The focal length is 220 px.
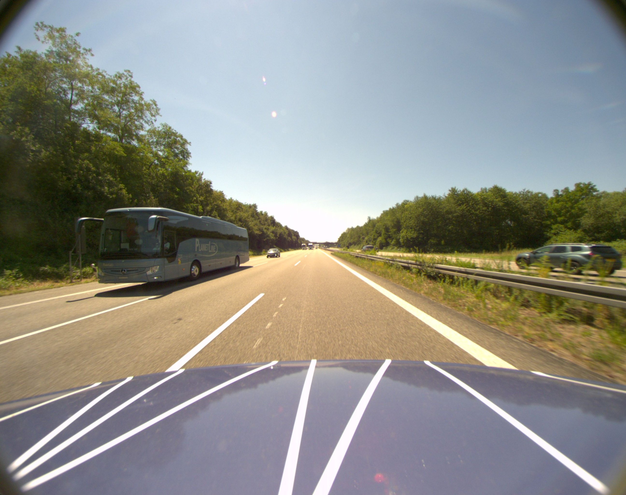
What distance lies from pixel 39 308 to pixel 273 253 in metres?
30.0

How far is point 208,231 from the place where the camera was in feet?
43.1

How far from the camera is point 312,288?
876 centimetres

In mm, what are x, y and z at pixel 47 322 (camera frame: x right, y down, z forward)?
(-6740, 1826, 5556)

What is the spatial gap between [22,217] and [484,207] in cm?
7540

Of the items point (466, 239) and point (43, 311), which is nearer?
point (43, 311)

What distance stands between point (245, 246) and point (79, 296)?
11250 millimetres

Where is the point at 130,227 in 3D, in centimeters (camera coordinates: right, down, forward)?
(-849, -103, 1013)

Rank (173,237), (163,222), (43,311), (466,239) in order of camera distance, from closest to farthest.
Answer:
(43,311)
(163,222)
(173,237)
(466,239)

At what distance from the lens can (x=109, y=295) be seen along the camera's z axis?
893cm

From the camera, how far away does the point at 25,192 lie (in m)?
13.8

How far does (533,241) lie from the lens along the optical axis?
58774 millimetres

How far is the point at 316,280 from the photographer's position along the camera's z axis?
36.0 feet

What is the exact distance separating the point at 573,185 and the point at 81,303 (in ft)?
275

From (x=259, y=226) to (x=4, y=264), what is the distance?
2243 inches

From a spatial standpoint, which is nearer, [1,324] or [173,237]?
[1,324]

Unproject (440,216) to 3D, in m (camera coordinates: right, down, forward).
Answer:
(35.82, -9.46, 62.43)

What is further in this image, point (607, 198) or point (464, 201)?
point (464, 201)

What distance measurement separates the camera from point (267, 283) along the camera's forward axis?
1059 cm

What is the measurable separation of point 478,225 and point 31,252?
74495mm

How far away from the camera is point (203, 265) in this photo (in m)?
12.2

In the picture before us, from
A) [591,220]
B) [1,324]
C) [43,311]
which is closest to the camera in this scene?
[1,324]

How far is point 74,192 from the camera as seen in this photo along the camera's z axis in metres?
16.2
